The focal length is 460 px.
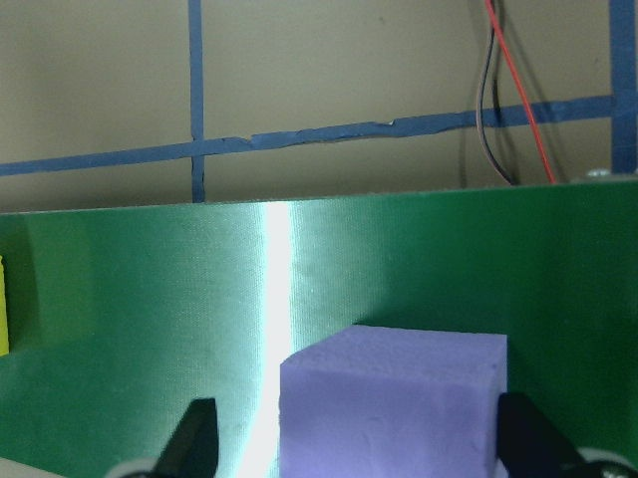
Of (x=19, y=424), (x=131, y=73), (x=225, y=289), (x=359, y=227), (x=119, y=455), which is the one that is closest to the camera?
(x=359, y=227)

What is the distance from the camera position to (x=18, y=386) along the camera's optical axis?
0.27 m

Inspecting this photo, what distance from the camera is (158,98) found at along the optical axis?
313mm

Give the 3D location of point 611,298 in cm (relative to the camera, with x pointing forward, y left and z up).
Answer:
(15.1, -9.5, -2.0)

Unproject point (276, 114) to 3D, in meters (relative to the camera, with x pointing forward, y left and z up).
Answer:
(0.277, 0.028, 0.075)

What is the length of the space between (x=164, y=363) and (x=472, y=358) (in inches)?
6.01

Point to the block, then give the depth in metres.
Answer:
[391,403], 0.125 metres

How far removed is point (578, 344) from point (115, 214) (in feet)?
0.70

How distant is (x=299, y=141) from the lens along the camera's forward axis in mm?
271

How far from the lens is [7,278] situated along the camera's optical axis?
0.27m

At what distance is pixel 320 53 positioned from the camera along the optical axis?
10.40 inches

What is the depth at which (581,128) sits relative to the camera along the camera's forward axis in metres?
0.21

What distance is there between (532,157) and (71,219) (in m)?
0.24

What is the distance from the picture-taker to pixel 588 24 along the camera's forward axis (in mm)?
210

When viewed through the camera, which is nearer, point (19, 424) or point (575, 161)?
point (575, 161)

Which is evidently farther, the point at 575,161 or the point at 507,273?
the point at 575,161

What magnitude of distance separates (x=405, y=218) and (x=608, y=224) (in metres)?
0.07

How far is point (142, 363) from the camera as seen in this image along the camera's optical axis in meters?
0.23
